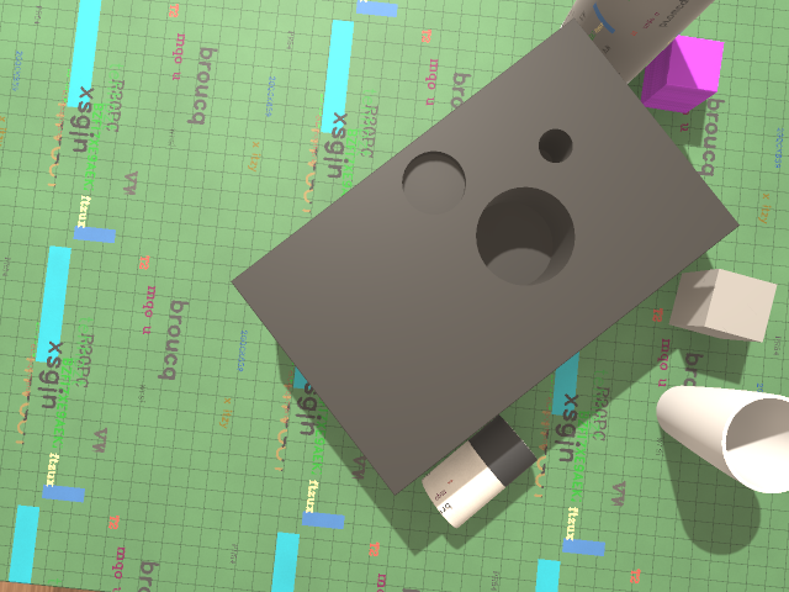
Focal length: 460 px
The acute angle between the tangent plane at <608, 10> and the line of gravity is 0 deg.
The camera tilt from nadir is 2 deg.
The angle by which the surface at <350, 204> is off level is 0 deg.
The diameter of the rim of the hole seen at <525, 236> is 4.8 centimeters.
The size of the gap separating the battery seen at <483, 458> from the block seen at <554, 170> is 1.7 centimeters.
